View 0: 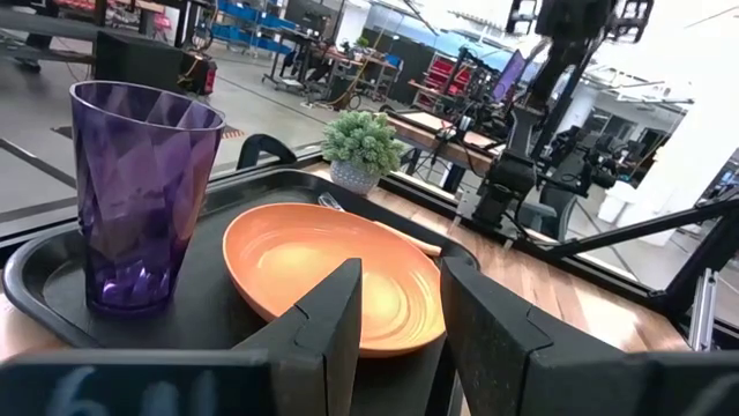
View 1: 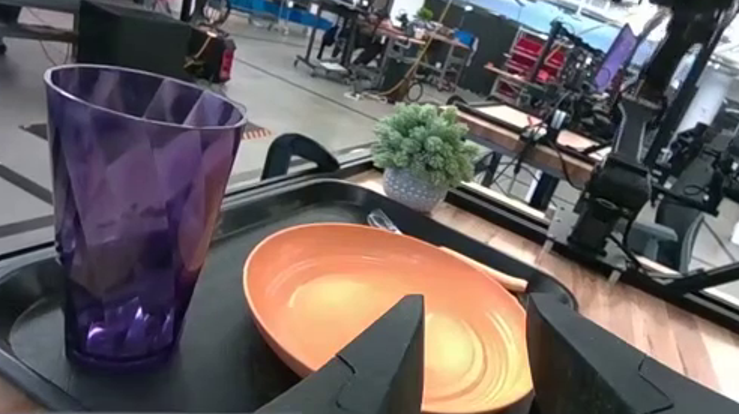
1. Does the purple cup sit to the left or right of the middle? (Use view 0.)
left
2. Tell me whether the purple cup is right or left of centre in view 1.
left
